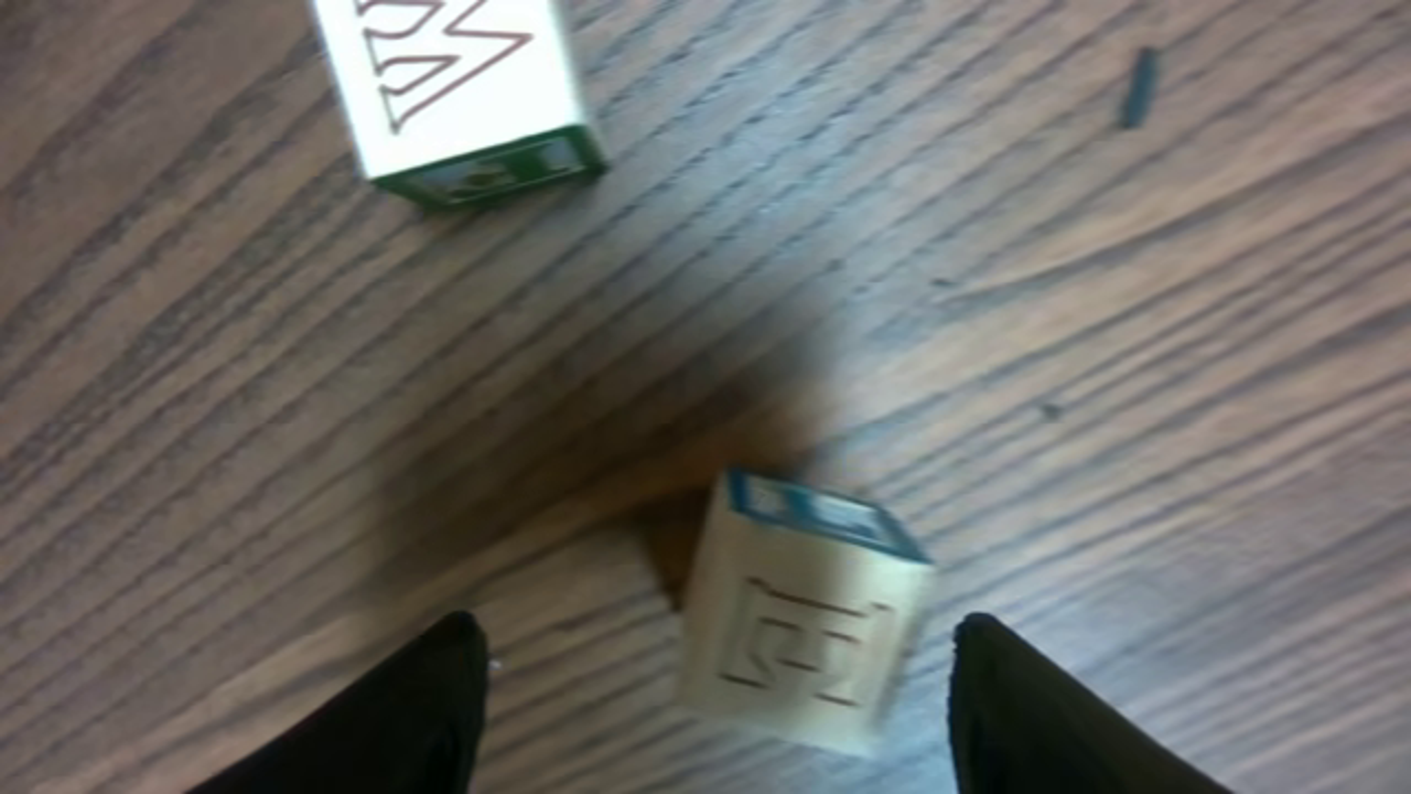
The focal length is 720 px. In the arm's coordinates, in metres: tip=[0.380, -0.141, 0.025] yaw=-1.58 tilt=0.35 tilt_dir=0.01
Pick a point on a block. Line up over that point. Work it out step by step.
Block: at (453, 67)
Where the gripper would land: (701, 640)
Error right in the picture ≈ -0.032 m
Error up in the picture ≈ 0.076 m
Picture right, in the arm's axes = (cos(yaw), sin(yaw)) = (cos(-1.58), sin(-1.58)) = (-0.009, -1.000)
Picture up, in the arm's axes = (-sin(yaw), cos(yaw)) = (1.000, -0.009)
Move = error right × picture right + error up × picture up = -0.032 × (-0.009, -1.000) + 0.076 × (1.000, -0.009) = (0.076, 0.031) m
Goal = tip + move = (0.380, -0.141) + (0.076, 0.031) = (0.456, -0.110) m
Distance to move = √(0.076² + 0.031²) = 0.082 m
Already lined up (within 0.02 m)? 0.082 ≥ 0.02, so no
